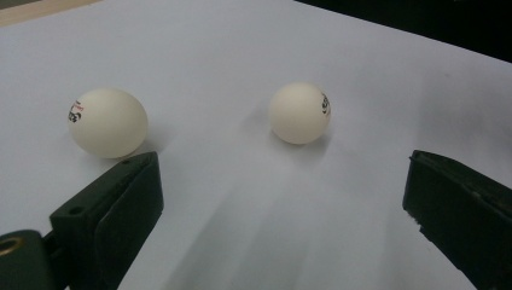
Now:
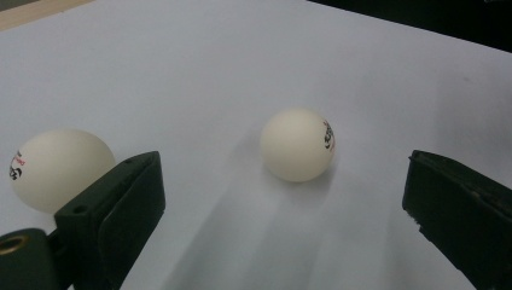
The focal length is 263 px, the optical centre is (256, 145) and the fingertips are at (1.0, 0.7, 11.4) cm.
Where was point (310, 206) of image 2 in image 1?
[309, 164]
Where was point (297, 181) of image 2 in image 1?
[298, 144]
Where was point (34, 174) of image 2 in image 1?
[90, 119]
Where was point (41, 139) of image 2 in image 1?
[94, 94]
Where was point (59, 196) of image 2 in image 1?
[107, 144]
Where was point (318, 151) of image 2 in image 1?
[316, 116]
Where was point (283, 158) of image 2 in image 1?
[287, 121]
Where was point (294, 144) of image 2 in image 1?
[297, 109]
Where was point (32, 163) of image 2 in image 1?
[88, 111]
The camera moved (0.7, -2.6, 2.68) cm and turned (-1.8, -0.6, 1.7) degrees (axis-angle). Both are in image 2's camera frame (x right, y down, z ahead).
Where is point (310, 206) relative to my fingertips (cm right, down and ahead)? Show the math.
In image 1: (309, 164)
Lens distortion: small
Corrected for the turn = (309, 164) rotated by (1.8, 0.6, -1.7) degrees = (312, 154)
Shift in y = 154 - 206 = -52 px
Pixels from centre = 154 - 145 = 9 px
Depth = (focal length × move down - pixels from centre × move ahead) / shift = (263 × (-2.6) - 9 × 2.68) / (-52) = (-683.8 - 24.12) / (-52) = -707.92 / (-52) = 13.6 cm
Right of the camera = (x - centre x) × depth / focal length = (310 - 256) × 13.6 / 263 = 2.8 cm
Down from the camera = (y - centre y) × depth / focal length = (206 - 145) × 13.6 / 263 = 3.2 cm
Offset = (right, down, depth) - fingertips = (2.8, 3.2, 13.6) - (1.0, 0.7, 11.4) = (1.8, 2.5, 2.2) cm
Between the fingers? no
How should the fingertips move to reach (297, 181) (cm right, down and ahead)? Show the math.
In image 1: (298, 144)
Lens distortion: small
Corrected for the turn = (298, 144) rotated by (1.8, 0.6, -1.7) degrees = (301, 134)
Shift in y = 134 - 181 = -47 px
Pixels from centre = 134 - 145 = -11 px
Depth = (focal length × move down - pixels from centre × move ahead) / shift = (263 × (-2.6) - (-11) × 2.68) / (-47) = (-683.8 - (-29.48)) / (-47) = -654.32 / (-47) = 13.9 cm
Right of the camera = (x - centre x) × depth / focal length = (297 - 256) × 13.9 / 263 = 2.2 cm
Down from the camera = (y - centre y) × depth / focal length = (181 - 145) × 13.9 / 263 = 1.9 cm
Offset = (right, down, depth) - fingertips = (2.2, 1.9, 13.9) - (1.0, 0.7, 11.4) = (1.2, 1.2, 2.5) cm
Between the fingers? no
